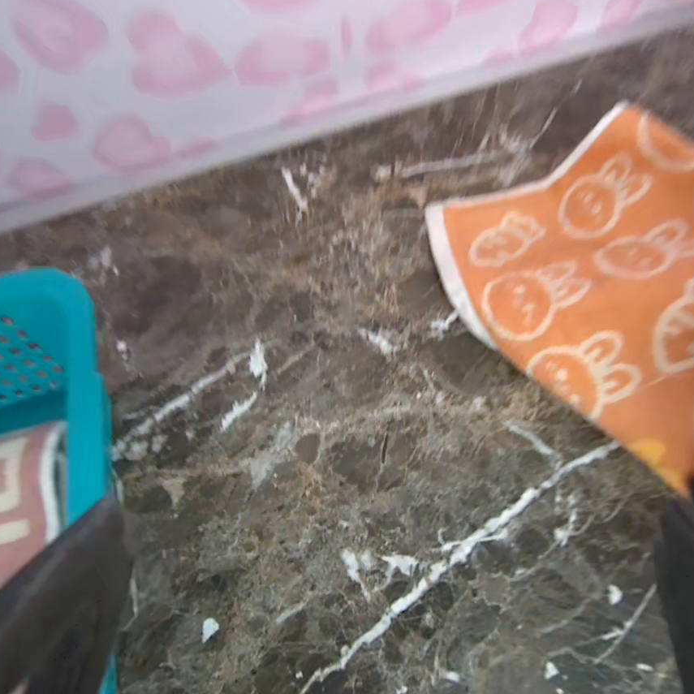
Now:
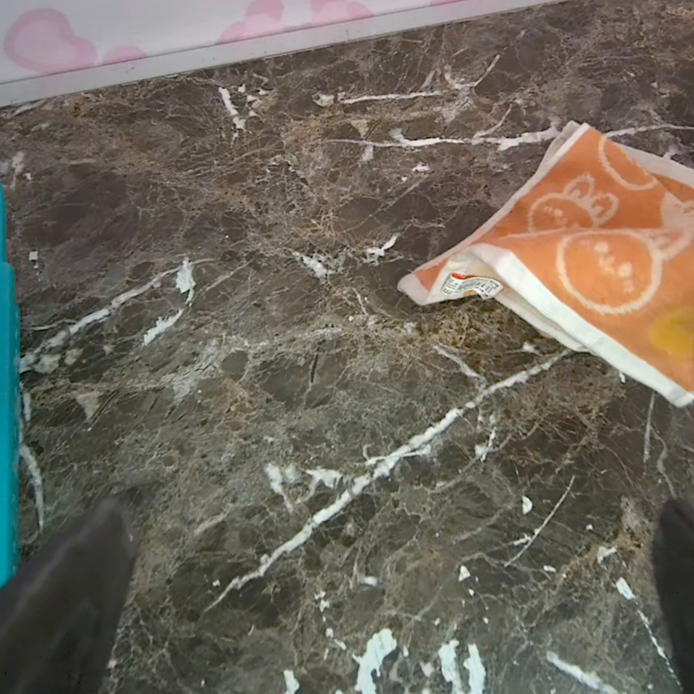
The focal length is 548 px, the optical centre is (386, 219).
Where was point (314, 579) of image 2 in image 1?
[395, 673]
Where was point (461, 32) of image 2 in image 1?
[514, 91]
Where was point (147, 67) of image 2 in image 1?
[216, 154]
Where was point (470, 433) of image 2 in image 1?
[548, 516]
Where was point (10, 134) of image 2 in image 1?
[98, 231]
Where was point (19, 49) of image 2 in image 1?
[105, 152]
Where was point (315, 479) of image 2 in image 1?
[391, 566]
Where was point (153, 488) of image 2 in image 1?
[236, 575]
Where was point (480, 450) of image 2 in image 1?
[561, 533]
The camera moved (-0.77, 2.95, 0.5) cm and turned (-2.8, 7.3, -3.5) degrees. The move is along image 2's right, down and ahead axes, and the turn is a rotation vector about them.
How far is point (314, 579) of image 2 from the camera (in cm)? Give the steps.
In image 1: (395, 673)
Lens distortion: small, but non-square pixels can throw off triangulation
Depth: about 30.2 cm
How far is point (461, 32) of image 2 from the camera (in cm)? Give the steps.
In image 1: (514, 91)
Lens distortion: small, but non-square pixels can throw off triangulation
Depth: about 47.8 cm
